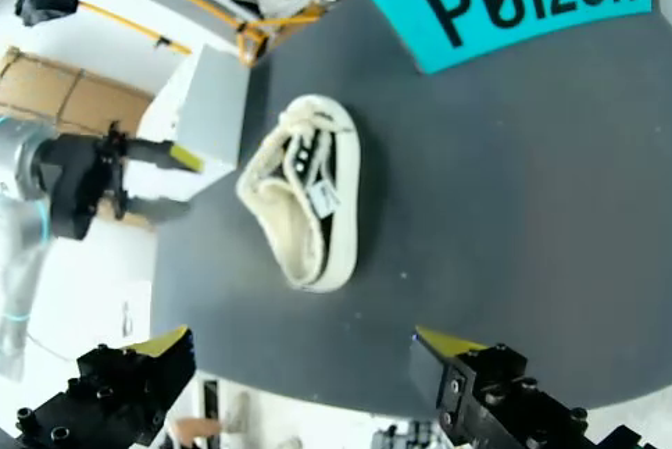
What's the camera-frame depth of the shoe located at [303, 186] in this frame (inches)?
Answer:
11.5 inches
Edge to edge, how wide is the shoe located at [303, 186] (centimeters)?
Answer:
14.0 centimeters
